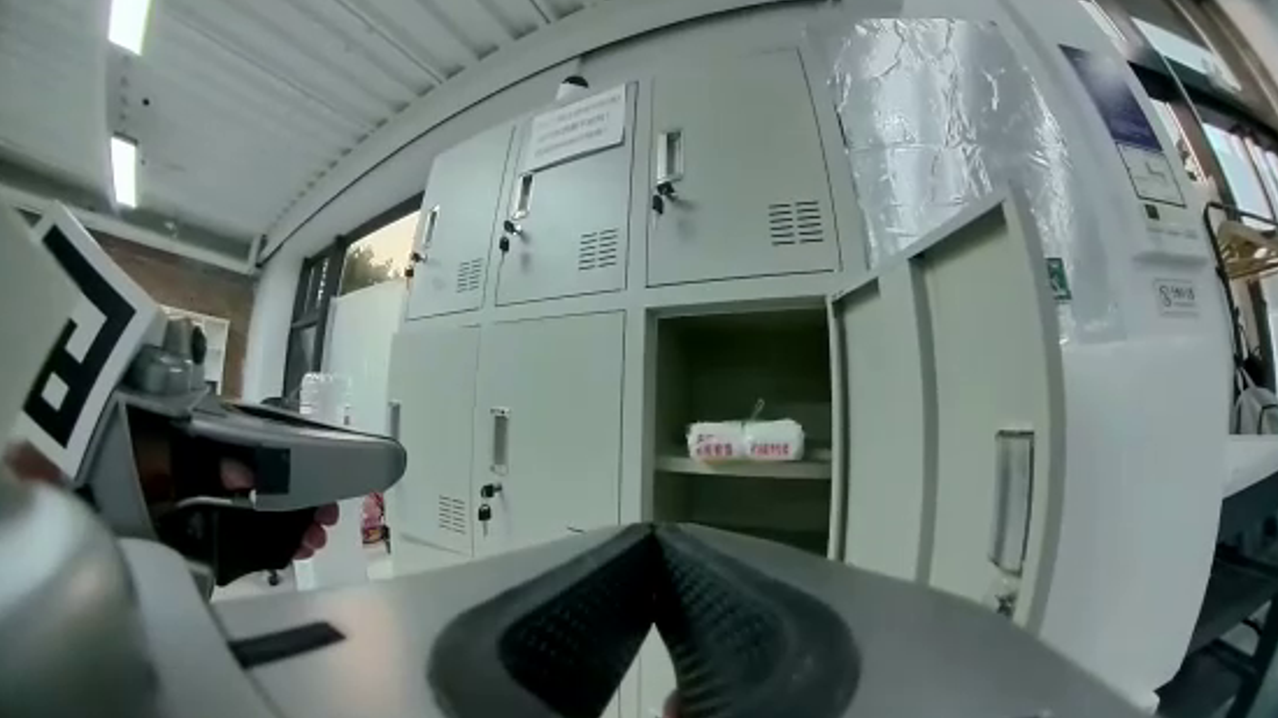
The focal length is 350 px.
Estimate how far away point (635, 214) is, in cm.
51.2
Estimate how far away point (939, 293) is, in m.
0.24
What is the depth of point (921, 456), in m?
0.24
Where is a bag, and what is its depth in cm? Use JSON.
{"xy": [756, 438], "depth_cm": 41.4}
